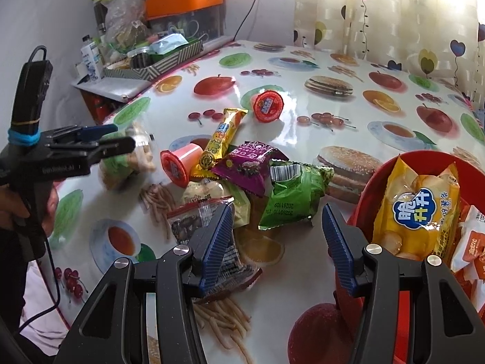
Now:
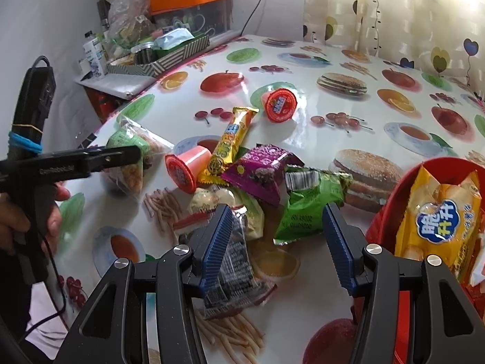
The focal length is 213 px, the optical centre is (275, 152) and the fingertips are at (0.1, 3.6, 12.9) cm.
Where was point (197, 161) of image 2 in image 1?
[190, 157]
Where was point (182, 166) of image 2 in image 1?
[176, 161]
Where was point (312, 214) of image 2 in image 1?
[293, 202]
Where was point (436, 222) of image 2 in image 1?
[411, 209]
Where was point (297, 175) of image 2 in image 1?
[281, 168]
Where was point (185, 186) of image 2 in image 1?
[179, 180]
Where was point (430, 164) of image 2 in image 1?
[407, 156]
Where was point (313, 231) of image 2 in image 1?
[295, 217]
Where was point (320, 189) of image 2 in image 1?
[301, 180]
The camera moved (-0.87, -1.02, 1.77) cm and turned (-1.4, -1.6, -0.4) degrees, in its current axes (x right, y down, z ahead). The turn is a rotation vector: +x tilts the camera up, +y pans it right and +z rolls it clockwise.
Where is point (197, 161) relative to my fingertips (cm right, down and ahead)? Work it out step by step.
Match in image 1: (190, 157)
Lens distortion: small
With the camera's turn undone = (190, 157) rotated by (1.4, 1.6, 0.4) degrees = (197, 151)
Parallax in y = 151 - 161 = -10 px
Pixels from centre = 151 - 152 = -1 px
Depth = (focal length * move down - pixels from centre * move ahead) / parallax = (213 * (-1.02) - (-1) * 1.77) / (-10) = (-217.26 - (-1.77)) / (-10) = -215.49 / (-10) = 21.5 cm
Right of the camera ≈ -8.3 cm
Down from the camera ≈ 0.9 cm
From the fingertips = (right, down, depth) - fingertips = (-8.3, 0.9, 21.5) - (0.1, 3.6, 12.9) = (-8.4, -2.7, 8.6) cm
Between the fingers? no
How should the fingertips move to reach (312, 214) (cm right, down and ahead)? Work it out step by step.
Match in image 1: (293, 202)
Lens distortion: too large to triangulate
Depth ≈ 15.7 cm
Right of the camera = (x - centre x) * depth / focal length = (312 - 275) * 15.7 / 213 = 2.7 cm
Down from the camera = (y - centre y) * depth / focal length = (214 - 152) * 15.7 / 213 = 4.6 cm
From the fingertips = (right, down, depth) - fingertips = (2.7, 4.6, 15.7) - (0.1, 3.6, 12.9) = (2.6, 1.0, 2.8) cm
Between the fingers? no
